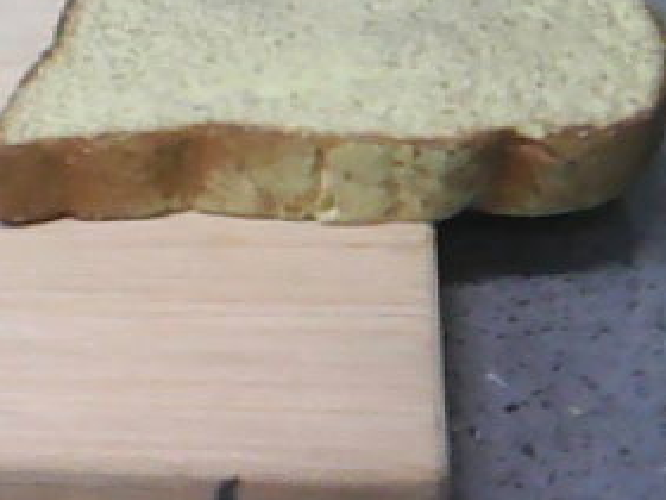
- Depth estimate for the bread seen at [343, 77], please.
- 259 millimetres
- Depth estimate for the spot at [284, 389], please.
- 196 millimetres
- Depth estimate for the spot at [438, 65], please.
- 263 millimetres
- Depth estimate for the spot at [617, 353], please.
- 230 millimetres
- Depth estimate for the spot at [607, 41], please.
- 273 millimetres
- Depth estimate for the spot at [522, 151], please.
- 237 millimetres
